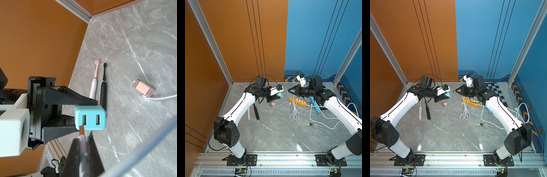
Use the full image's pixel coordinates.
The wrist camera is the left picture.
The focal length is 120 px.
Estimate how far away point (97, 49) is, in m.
0.614
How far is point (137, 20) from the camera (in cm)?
46.8
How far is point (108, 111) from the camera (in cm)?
46.4
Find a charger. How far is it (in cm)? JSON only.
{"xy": [90, 119], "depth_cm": 15.6}
